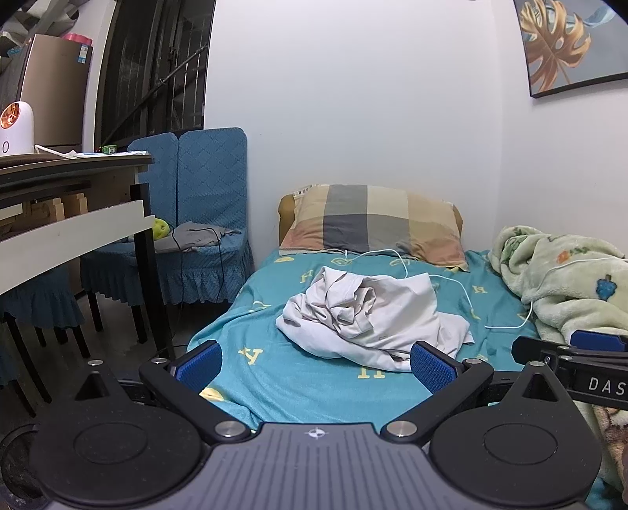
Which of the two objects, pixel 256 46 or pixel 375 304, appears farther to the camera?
pixel 256 46

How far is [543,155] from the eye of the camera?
34.95 inches

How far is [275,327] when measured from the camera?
1.902ft

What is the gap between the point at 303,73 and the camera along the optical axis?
1.19 m

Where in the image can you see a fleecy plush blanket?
(569, 283)

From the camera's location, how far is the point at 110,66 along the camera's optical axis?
122.4cm

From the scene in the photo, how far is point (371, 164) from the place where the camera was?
1328 millimetres

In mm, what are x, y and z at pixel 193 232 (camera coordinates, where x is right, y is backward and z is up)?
(-521, -1157, 180)

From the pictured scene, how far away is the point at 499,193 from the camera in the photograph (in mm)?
1309

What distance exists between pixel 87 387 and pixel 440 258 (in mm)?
1117

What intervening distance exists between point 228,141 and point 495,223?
1.47 metres

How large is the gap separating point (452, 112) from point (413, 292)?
1230 mm

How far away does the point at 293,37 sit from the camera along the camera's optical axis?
1119mm

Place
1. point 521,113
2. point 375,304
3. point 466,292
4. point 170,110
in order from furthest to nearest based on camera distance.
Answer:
point 170,110
point 521,113
point 466,292
point 375,304

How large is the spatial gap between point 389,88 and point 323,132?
0.41 m

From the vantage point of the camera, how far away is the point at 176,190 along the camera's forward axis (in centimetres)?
131.6

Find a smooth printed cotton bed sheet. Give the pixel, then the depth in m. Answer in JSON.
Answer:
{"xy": [298, 377], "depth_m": 0.442}

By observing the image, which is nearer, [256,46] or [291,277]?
[291,277]

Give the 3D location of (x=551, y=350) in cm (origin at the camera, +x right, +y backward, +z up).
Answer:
(15.0, -13.9, -4.8)
